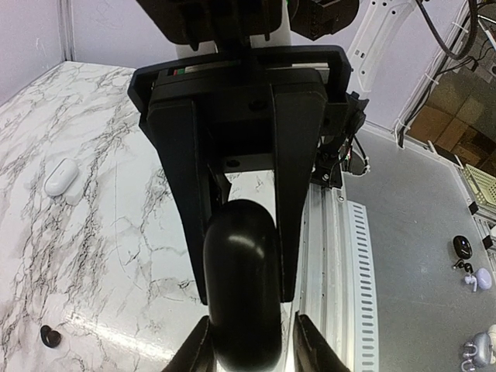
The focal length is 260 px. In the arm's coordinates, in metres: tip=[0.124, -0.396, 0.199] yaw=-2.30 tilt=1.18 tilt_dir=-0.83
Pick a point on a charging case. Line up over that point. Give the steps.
Charging case: pixel (242, 287)
Where the gripper would land: (255, 327)
Error right in the image ≈ -0.010 m
Error up in the image ≈ 0.006 m
Image right, in the arm's axes = (cos(yaw), sin(yaw)) = (cos(-2.30), sin(-2.30)) = (-0.666, -0.746)
Image up, in the arm's axes = (-sin(yaw), cos(yaw)) = (0.746, -0.666)
Move = error right · image right + error up · image up = -0.010 · (-0.666, -0.746) + 0.006 · (0.746, -0.666) = (0.011, 0.003) m
Target = tip + move = (0.124, -0.396) + (0.011, 0.003) = (0.135, -0.393) m
Distance to move = √(0.011² + 0.003²) = 0.011 m
Lined up to begin with (within 0.02 m)? 0.011 < 0.02, so yes
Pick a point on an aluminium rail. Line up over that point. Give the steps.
Aluminium rail: pixel (333, 264)
Where the gripper would land: (255, 327)
Error right in the image ≈ 0.159 m
Error up in the image ≈ 0.131 m
Image right, in the arm's axes = (cos(yaw), sin(yaw)) = (cos(-2.30), sin(-2.30)) = (-0.666, -0.746)
Image up, in the arm's axes = (-sin(yaw), cos(yaw)) = (0.746, -0.666)
Move = error right · image right + error up · image up = 0.159 · (-0.666, -0.746) + 0.131 · (0.746, -0.666) = (-0.008, -0.206) m
Target = tip + move = (0.124, -0.396) + (-0.008, -0.206) = (0.116, -0.602) m
Distance to move = √((-0.008)² + (-0.206)²) = 0.206 m
Lined up to begin with (within 0.02 m)? 0.206 ≥ 0.02, so no
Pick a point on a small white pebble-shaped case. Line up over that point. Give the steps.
Small white pebble-shaped case: pixel (61, 177)
Where the gripper would land: (255, 327)
Error right in the image ≈ -0.241 m
Error up in the image ≈ 0.198 m
Image right, in the arm's axes = (cos(yaw), sin(yaw)) = (cos(-2.30), sin(-2.30)) = (-0.666, -0.746)
Image up, in the arm's axes = (-sin(yaw), cos(yaw)) = (0.746, -0.666)
Move = error right · image right + error up · image up = -0.241 · (-0.666, -0.746) + 0.198 · (0.746, -0.666) = (0.308, 0.048) m
Target = tip + move = (0.124, -0.396) + (0.308, 0.048) = (0.432, -0.348) m
Distance to move = √(0.308² + 0.048²) = 0.312 m
Lined up to begin with (within 0.02 m)? 0.312 ≥ 0.02, so no
